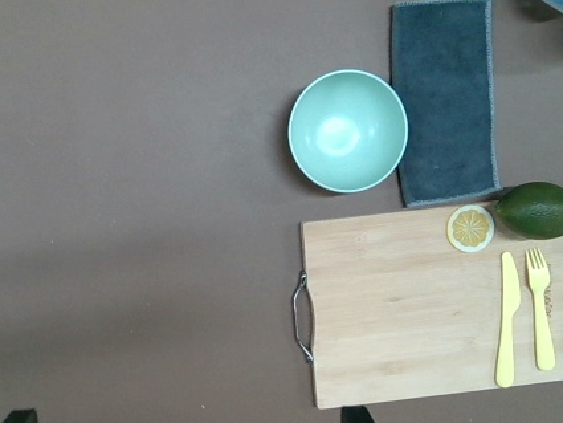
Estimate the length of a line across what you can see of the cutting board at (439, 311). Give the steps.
Physical size ~ 23.7 cm
Edges: (428, 208), (448, 394)
Size in pixels = sqrt((448 - 428)**2 + (394 - 208)**2) = 187 px
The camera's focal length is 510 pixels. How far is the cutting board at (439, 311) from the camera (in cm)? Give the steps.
Distance = focal length * physical size / size in pixels = 510 * 23.7 / 187 = 64.6 cm
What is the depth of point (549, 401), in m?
0.658
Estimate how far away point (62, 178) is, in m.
0.605
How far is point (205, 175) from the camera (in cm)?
61.1
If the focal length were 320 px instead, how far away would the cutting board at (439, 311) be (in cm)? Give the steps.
Distance = focal length * physical size / size in pixels = 320 * 23.7 / 187 = 40.6 cm
